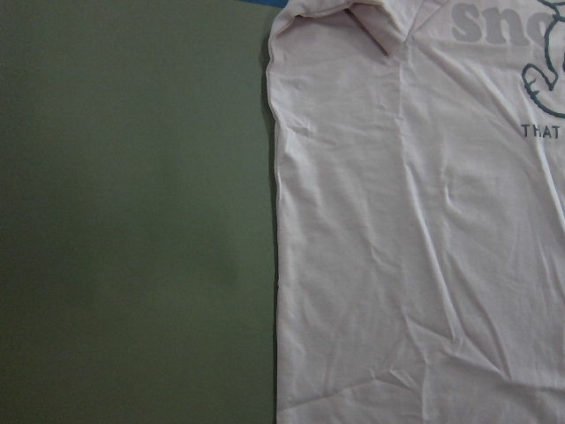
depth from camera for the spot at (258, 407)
The spot at (258, 407) sits about 271 mm away.

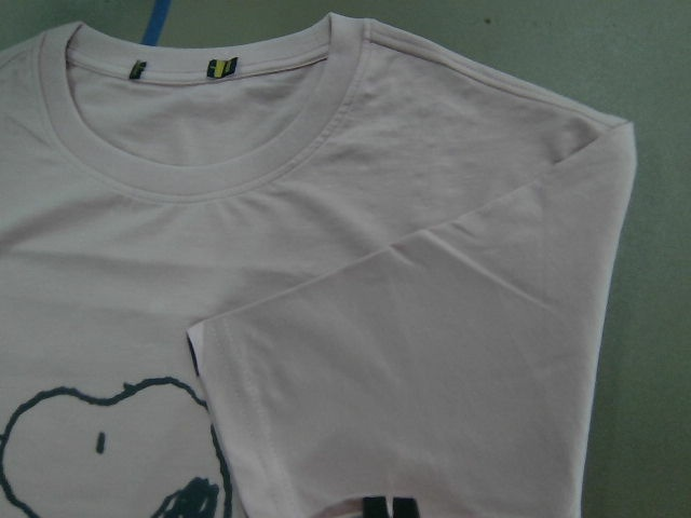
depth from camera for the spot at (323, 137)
The spot at (323, 137) sits about 249 mm away.

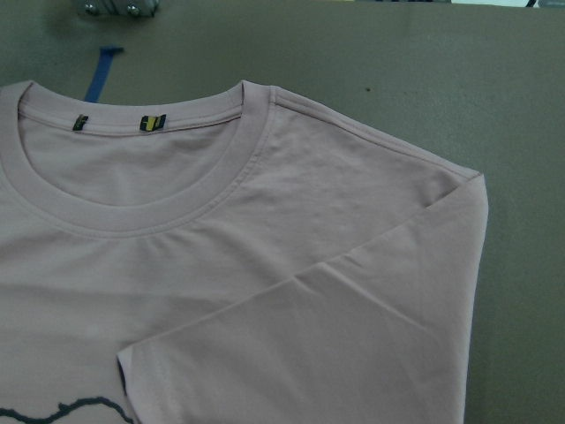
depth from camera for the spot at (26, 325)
The spot at (26, 325) sits about 223 mm away.

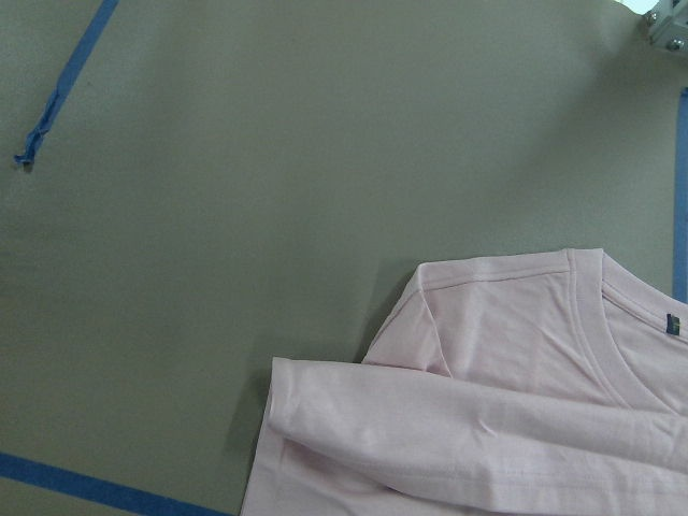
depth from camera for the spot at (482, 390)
The spot at (482, 390) sits about 272 mm away.

